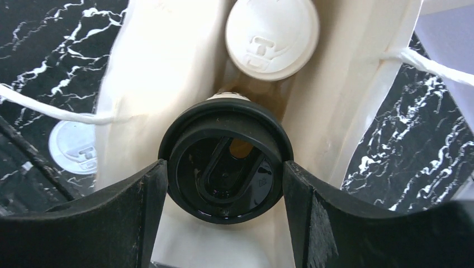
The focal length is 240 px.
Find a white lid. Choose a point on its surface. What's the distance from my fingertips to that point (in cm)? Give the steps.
Where the fingertips would meet: pixel (224, 165), depth ≈ 14.9 cm
White lid: pixel (71, 144), depth ≈ 34.4 cm
Ahead = object depth - fingertip depth = 34.4 - 14.9 = 19.5 cm
Right of the fingertips ≈ -22.9 cm
Down from the fingertips ≈ -0.6 cm
Total distance = √(ahead² + right² + down²) = √(19.5² + (-22.9)² + (-0.6)²) = 30.1 cm
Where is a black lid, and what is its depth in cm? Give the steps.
Location: (224, 183)
Edge pixels: (210, 100), (244, 221)
Size in the image = √((244 - 210)² + (221 - 100)²) = 126 px
Actual size ≈ 7.9 cm
Depth = focal length · actual size / size in the image = 240 · 7.9 / 126 = 15.0 cm
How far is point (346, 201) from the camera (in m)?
0.084
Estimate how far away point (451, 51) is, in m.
0.516
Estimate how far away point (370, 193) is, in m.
0.505
